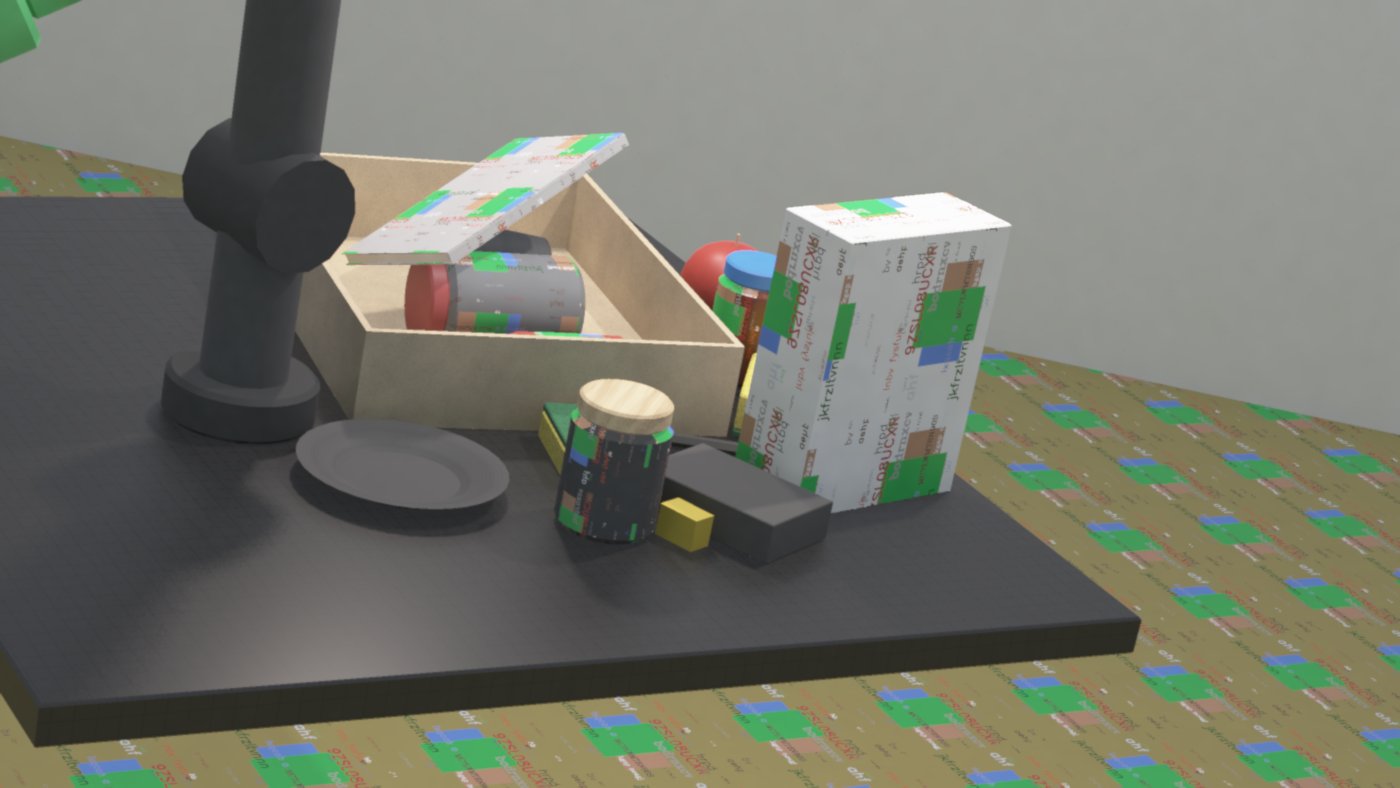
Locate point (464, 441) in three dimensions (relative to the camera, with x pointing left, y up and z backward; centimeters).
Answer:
(17.1, -3.5, -228.9)

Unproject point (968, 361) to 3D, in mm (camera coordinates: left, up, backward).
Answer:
(-202, 24, -2363)

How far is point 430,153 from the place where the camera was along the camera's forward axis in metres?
4.91

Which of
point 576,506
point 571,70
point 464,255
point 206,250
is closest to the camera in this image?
point 576,506

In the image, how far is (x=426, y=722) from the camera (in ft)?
11.24

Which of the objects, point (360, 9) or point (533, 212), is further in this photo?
point (360, 9)

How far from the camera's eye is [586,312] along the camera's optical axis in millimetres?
2623

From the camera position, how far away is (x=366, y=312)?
99.55 inches

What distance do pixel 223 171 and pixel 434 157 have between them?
8.907 ft

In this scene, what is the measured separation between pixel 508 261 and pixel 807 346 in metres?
0.31

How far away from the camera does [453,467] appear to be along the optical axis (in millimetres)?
2264

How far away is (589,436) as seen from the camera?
7.136ft

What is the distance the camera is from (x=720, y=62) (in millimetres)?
4805

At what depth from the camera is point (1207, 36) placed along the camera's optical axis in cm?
470.6

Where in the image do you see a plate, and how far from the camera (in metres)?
[402, 464], 2.256 metres

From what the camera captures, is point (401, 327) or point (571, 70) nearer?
point (401, 327)

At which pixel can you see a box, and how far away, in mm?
(746, 503), 2238 mm

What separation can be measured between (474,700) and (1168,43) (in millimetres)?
2939

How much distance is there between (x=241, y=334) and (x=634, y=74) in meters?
2.64
